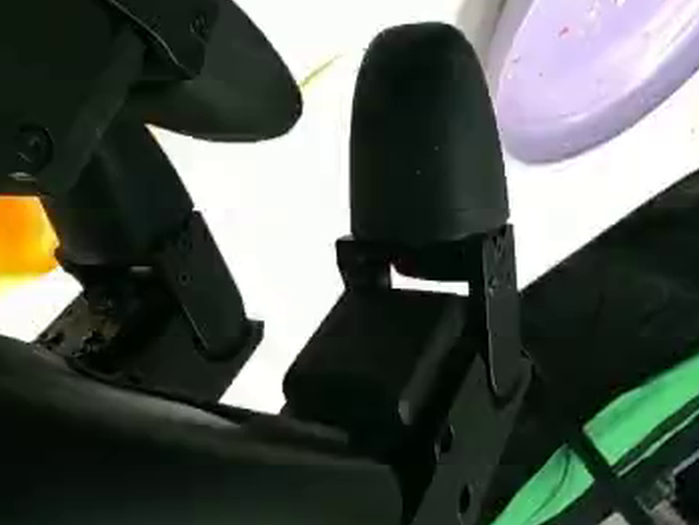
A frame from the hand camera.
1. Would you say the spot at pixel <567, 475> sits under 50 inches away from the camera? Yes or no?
Yes
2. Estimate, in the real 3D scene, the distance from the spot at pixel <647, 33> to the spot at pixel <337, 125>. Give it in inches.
7.6 inches
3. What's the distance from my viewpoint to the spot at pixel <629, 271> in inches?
35.9 inches
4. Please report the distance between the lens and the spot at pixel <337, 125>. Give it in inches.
12.9 inches
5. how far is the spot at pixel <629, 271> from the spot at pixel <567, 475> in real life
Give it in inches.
9.9 inches
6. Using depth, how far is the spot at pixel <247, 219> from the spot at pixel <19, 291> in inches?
3.7 inches
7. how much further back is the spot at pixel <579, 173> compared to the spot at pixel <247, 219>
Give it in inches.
6.8 inches
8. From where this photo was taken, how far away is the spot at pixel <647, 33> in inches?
16.0 inches
